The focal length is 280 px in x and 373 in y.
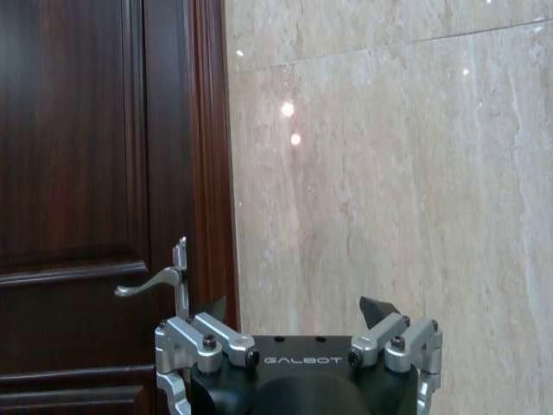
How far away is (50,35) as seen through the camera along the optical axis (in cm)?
52.0

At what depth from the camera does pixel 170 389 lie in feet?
0.47

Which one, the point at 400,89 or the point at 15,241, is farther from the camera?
the point at 15,241

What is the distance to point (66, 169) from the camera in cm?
50.9

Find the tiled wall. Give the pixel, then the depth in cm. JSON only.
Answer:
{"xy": [389, 165], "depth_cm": 35.0}

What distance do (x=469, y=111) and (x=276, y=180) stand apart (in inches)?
9.80

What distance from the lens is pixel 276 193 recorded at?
1.197 ft

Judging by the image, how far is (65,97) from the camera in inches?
20.26

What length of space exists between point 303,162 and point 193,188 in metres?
0.15

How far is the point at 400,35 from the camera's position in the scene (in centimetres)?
35.6

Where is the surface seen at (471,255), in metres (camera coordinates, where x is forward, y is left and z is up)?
(0.335, -0.231, -0.038)

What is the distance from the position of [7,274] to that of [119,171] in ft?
0.85

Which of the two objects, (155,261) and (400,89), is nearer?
(400,89)

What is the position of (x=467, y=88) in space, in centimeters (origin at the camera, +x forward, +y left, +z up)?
(34.4, -23.3, 11.6)

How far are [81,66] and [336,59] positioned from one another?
0.47 metres

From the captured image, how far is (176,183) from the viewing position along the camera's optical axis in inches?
19.13

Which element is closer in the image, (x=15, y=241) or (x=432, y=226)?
(x=432, y=226)

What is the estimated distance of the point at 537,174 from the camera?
331mm
